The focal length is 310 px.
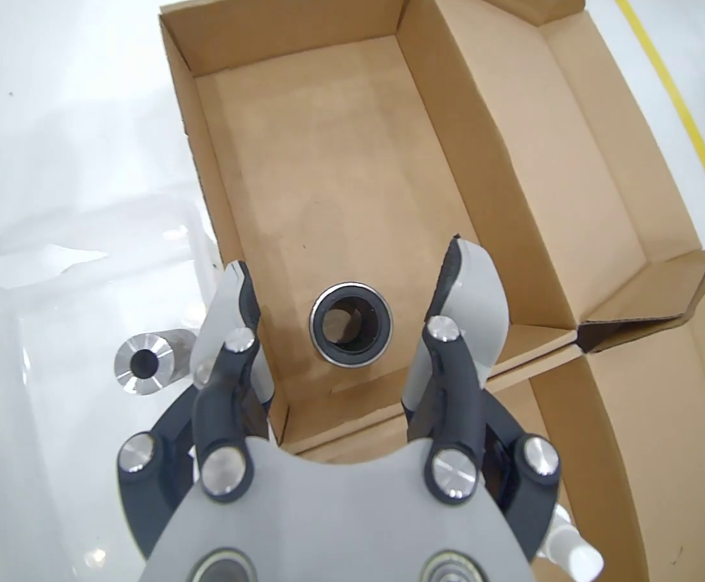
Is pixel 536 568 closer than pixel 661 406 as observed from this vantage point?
No

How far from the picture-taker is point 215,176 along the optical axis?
9.14 inches

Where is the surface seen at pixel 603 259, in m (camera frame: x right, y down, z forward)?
(0.208, -0.025, 0.246)

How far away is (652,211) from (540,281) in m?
0.22

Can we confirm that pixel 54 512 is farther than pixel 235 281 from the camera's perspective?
Yes

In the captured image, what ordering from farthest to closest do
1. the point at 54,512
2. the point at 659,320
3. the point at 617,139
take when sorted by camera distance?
the point at 617,139
the point at 54,512
the point at 659,320

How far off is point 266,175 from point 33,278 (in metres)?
0.20

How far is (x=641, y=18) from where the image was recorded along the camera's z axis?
504 mm

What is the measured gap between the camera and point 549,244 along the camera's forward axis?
21.0cm

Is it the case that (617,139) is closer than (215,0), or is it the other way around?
(215,0)

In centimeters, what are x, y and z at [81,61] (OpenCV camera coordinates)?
(-25.5, -21.3, 24.8)

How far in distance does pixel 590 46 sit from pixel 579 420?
39.8 centimetres

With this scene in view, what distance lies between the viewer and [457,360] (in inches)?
3.23

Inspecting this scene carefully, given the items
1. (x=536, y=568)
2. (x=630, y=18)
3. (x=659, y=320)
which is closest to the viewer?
(x=659, y=320)

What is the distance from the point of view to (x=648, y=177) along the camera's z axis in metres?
0.30

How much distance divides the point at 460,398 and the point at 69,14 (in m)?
0.46

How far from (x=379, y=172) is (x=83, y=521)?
0.36 metres

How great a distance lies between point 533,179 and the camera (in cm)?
21.7

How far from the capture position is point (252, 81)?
0.26 meters

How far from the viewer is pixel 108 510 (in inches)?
9.10

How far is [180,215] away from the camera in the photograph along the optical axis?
0.25 m

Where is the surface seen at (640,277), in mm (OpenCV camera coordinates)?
(266, -11, 271)

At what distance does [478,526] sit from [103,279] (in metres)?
0.29
